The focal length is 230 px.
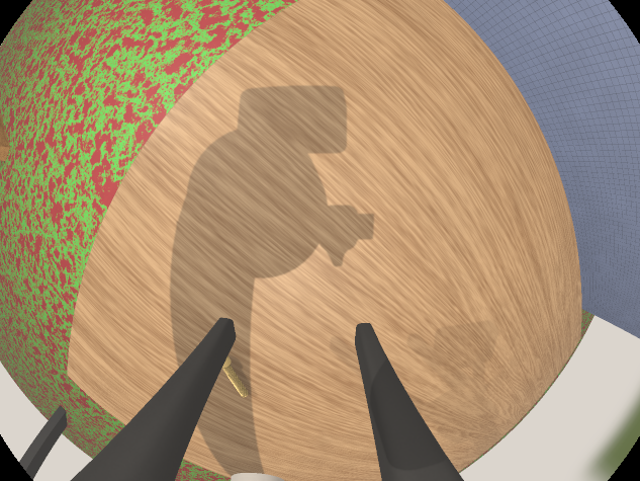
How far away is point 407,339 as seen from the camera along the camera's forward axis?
0.189 metres

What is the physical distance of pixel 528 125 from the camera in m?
0.167

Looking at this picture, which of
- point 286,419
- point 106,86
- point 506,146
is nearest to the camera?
point 506,146

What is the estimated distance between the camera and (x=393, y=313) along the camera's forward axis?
0.180 metres

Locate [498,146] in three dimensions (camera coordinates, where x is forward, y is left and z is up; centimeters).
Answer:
(16.6, -17.3, 9.1)

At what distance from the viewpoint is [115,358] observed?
0.155 m

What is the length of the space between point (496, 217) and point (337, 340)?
0.188m

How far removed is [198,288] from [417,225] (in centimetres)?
17.1

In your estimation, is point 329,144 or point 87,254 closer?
point 329,144

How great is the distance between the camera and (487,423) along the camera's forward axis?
28.1 cm

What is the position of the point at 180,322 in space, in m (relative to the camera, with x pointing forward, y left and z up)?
(0.157, 0.113, -0.066)

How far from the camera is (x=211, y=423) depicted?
0.602ft

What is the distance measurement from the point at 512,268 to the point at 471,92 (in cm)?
18.8

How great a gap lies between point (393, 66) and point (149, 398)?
0.401 metres

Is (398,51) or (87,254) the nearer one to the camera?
(398,51)

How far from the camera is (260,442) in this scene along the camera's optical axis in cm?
19.7

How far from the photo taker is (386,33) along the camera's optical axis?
134 mm
